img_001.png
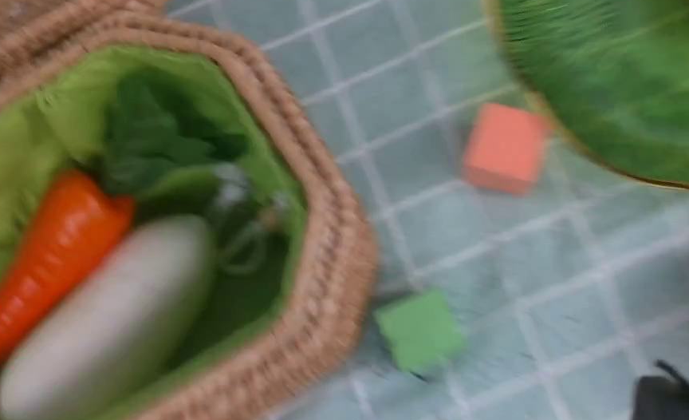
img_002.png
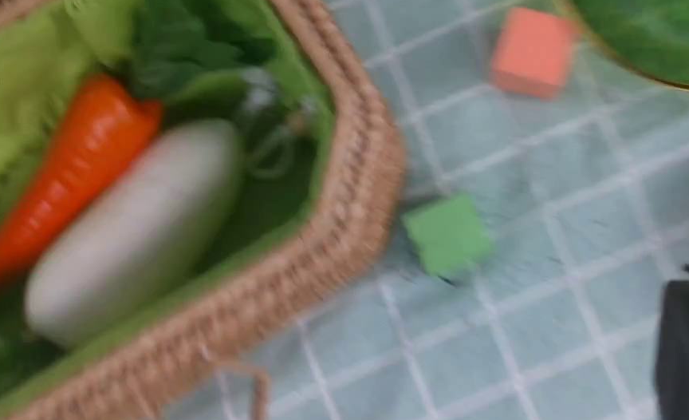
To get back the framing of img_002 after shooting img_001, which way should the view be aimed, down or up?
down
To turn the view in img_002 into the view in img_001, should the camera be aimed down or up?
up
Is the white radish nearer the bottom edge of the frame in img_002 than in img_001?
no
